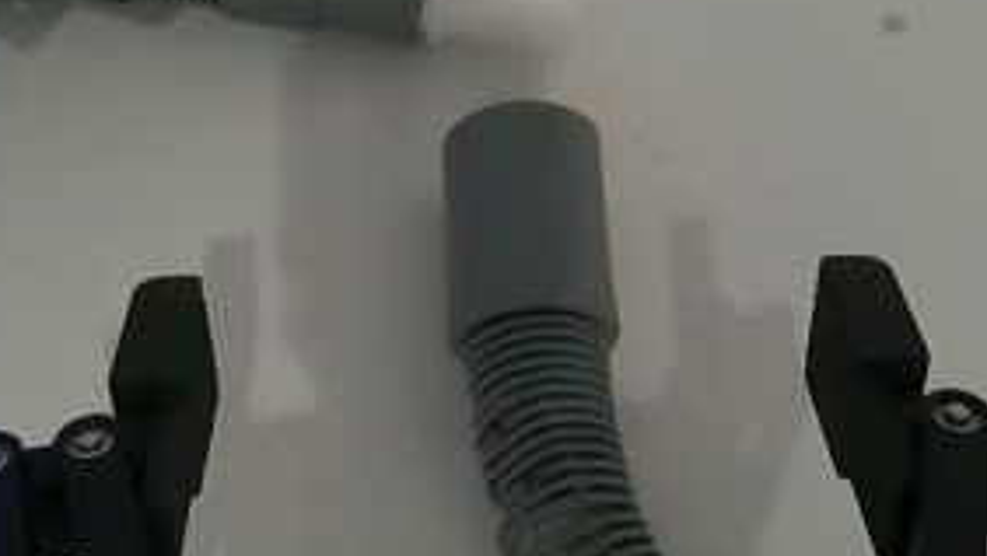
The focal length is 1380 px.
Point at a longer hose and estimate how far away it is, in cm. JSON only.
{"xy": [551, 452], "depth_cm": 17.9}
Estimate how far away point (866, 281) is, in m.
0.17
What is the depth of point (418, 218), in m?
0.23
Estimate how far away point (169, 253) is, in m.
0.22
